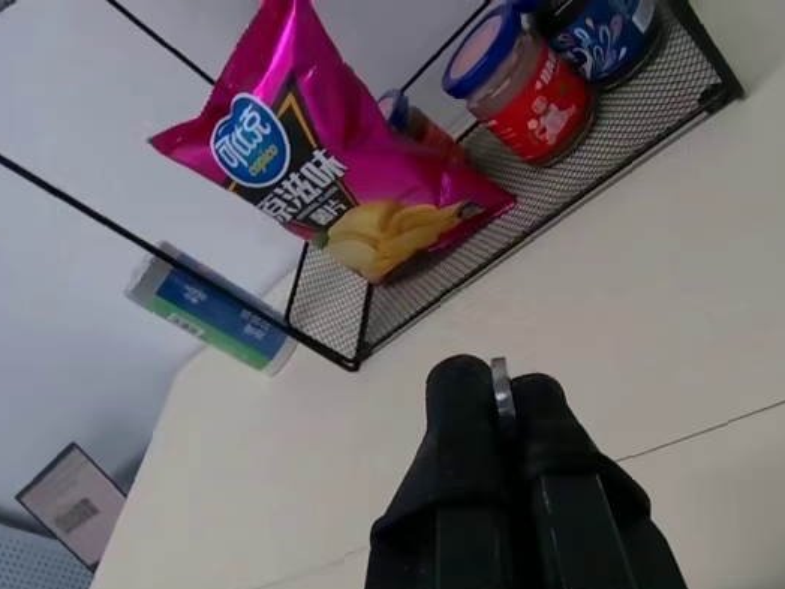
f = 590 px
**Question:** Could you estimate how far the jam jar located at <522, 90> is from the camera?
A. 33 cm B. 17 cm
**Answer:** A

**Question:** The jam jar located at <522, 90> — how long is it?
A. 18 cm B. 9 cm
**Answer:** B

